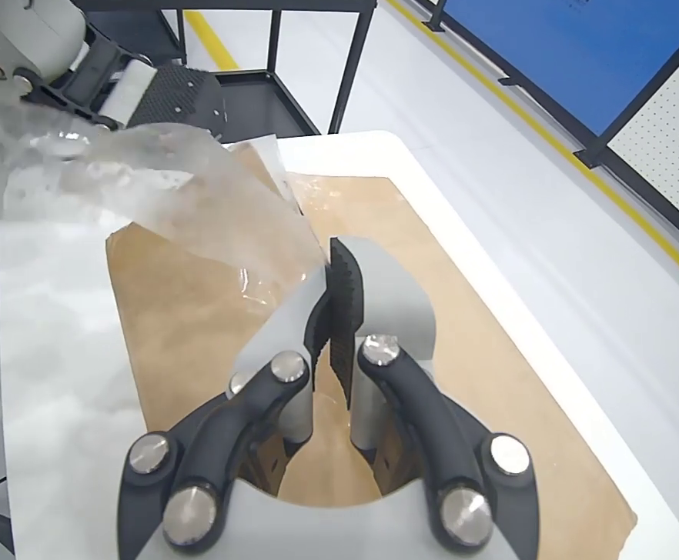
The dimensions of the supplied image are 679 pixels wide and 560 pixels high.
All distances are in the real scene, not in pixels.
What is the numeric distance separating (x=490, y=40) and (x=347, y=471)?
2638mm

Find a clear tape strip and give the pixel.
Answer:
(171, 178)

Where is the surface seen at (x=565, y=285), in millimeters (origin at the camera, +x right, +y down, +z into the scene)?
(891, 35, 1452)

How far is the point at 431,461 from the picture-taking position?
2.66 inches

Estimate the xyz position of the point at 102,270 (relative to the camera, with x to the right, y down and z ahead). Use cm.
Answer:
(-25.4, -0.7, 40.1)

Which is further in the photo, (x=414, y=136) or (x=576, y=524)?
(x=414, y=136)

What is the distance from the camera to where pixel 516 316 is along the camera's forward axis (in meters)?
0.505

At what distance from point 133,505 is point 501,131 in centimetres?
222.7

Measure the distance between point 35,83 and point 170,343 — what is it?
13.8 cm

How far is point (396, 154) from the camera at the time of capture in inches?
24.54

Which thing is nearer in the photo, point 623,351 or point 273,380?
point 273,380

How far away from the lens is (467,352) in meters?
0.260

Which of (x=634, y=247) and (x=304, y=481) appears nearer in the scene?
(x=304, y=481)

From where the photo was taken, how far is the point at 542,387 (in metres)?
0.263

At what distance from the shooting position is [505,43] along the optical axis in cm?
206.1

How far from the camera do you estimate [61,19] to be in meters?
0.141

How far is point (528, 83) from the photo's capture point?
2.071 metres

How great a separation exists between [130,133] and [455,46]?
2765mm
